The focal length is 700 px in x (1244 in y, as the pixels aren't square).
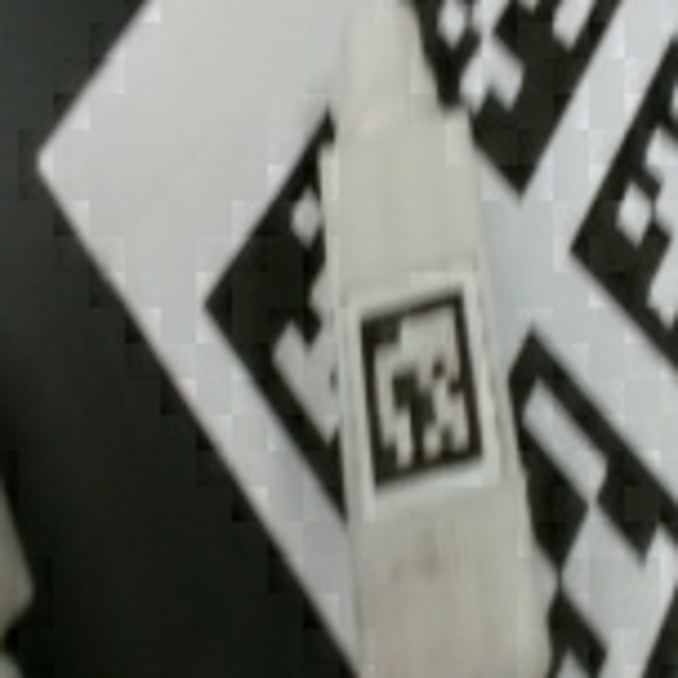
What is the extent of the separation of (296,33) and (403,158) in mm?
61

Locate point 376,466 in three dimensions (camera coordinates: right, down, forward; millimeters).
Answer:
(7, 13, 122)

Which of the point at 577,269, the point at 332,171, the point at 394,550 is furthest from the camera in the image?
the point at 577,269

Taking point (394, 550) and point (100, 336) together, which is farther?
point (100, 336)

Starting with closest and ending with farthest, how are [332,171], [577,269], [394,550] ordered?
[394,550] → [332,171] → [577,269]

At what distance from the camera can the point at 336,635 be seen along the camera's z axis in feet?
0.472

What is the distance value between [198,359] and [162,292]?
14mm

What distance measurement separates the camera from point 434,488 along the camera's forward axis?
0.120 m

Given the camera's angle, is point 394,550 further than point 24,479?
No

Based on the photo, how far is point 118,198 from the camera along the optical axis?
7.08 inches

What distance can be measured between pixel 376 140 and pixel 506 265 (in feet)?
0.135

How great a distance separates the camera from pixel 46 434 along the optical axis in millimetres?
163

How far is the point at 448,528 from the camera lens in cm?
11.8

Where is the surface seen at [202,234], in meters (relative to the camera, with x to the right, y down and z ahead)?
(-0.033, -0.014, 0.174)

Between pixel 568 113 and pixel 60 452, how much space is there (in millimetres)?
129

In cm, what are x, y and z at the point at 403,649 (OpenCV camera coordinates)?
(1.1, 2.8, 11.3)

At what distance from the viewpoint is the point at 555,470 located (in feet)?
0.488

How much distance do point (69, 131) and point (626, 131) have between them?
0.141 metres

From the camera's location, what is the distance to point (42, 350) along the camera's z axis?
0.557ft

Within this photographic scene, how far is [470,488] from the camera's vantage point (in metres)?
0.119

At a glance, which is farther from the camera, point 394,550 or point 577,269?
point 577,269

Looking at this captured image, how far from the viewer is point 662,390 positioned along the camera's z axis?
15.2 centimetres
